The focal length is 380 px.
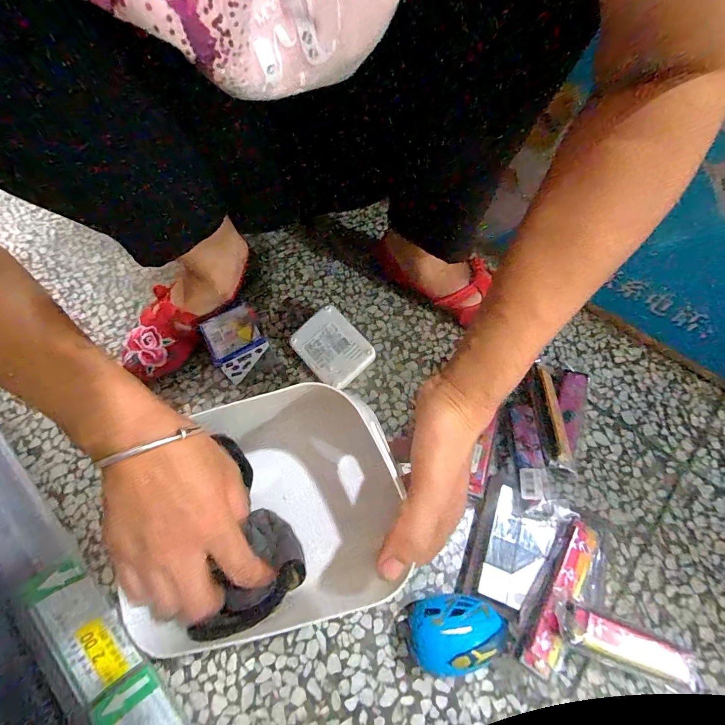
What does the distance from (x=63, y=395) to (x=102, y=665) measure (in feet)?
0.594

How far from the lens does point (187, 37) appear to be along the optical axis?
155 mm

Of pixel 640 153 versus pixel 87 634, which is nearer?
pixel 640 153

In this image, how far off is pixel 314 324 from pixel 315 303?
0.258 ft

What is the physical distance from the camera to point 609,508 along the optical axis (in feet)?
1.302

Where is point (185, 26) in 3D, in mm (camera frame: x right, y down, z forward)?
(-71, -135, 152)

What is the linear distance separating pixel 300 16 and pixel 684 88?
0.182 m

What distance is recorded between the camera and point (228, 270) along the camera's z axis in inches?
17.92

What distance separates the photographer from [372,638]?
0.342 metres

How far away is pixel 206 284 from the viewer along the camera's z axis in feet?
1.444

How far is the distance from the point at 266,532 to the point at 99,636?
12.6 cm

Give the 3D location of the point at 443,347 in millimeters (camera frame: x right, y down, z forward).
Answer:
(105, -19, 492)

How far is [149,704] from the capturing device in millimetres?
246

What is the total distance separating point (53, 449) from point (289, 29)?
0.478m

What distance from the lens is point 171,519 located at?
232 mm

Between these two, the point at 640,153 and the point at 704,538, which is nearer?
the point at 640,153

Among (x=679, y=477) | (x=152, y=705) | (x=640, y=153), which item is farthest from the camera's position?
(x=679, y=477)

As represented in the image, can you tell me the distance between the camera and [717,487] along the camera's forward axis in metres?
0.404

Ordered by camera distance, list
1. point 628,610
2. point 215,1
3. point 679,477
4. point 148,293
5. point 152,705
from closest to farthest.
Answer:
1. point 215,1
2. point 152,705
3. point 628,610
4. point 679,477
5. point 148,293

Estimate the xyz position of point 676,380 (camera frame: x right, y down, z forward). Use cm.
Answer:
(38.9, 2.2, 46.9)

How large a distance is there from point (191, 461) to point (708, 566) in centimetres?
48.3

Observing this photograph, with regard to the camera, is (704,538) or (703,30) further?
(704,538)

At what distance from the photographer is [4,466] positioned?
0.325 m
